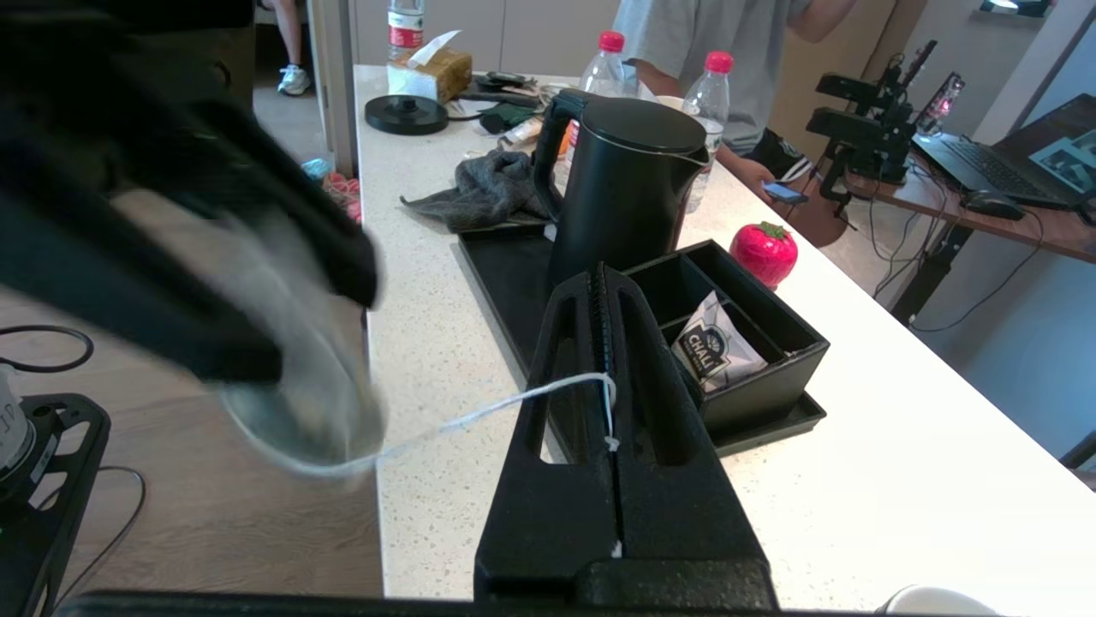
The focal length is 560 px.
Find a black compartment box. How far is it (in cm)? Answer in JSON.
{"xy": [763, 404], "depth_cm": 45.6}
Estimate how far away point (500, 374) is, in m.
0.497
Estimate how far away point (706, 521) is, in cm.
7.2
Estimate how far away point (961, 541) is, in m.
0.417
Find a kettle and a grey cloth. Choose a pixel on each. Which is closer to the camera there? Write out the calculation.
Kettle: pixel (640, 152), depth ≈ 48.0 cm
Grey cloth: pixel (492, 195), depth ≈ 71.4 cm
Compare the depths: 48.0 < 71.4
Closer to the camera: kettle
